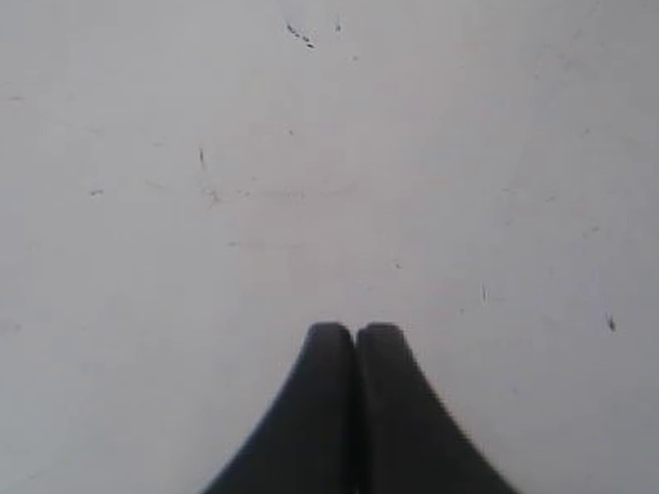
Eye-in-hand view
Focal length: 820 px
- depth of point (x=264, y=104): 31.4cm
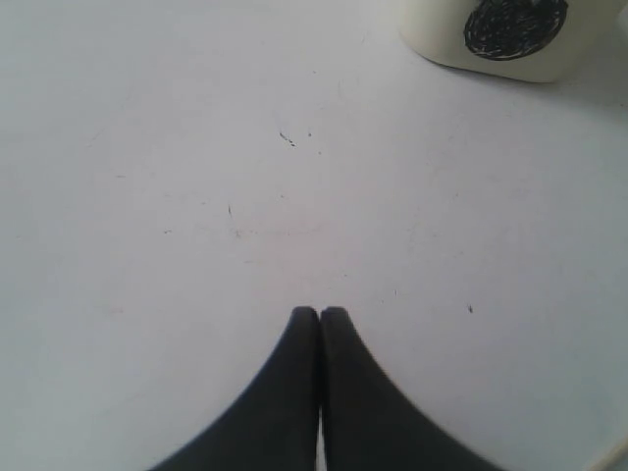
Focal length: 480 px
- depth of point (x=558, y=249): 29.1cm
